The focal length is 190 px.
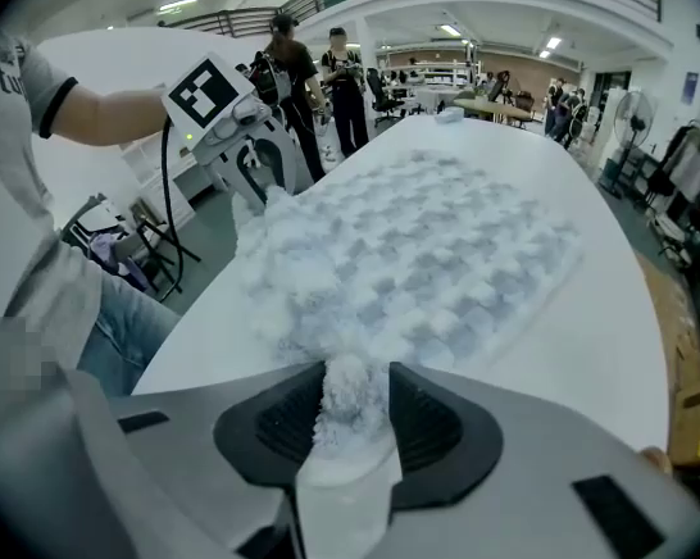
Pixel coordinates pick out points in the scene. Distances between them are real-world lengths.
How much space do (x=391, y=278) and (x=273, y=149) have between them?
21.7cm

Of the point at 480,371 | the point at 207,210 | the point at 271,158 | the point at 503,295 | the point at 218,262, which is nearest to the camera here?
the point at 480,371

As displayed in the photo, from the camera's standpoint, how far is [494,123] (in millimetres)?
474

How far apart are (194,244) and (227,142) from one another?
2.285 metres

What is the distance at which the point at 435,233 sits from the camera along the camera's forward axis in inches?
7.86

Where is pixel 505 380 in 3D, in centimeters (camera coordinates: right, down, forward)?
(11.6, 7.8, 11.2)

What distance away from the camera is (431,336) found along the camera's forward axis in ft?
0.467

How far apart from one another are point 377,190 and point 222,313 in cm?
26.8

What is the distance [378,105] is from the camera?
283.9 centimetres

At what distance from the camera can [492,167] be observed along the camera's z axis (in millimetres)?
275

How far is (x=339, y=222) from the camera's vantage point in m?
0.240

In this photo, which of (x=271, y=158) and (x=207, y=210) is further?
(x=207, y=210)

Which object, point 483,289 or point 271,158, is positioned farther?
point 271,158

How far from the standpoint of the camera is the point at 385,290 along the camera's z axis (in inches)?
6.77

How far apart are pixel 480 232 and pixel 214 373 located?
320mm

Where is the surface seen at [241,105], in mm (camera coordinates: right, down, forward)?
(-119, -182, 147)

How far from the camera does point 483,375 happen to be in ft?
0.389

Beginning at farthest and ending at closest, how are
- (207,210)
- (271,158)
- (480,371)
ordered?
(207,210) → (271,158) → (480,371)

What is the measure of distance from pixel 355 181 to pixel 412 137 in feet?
0.914

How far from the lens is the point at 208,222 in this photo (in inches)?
80.84

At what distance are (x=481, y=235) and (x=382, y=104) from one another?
424.6cm

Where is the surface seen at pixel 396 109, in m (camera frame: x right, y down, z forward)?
(0.917, -3.440, 3.037)

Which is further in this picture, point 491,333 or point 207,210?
point 207,210
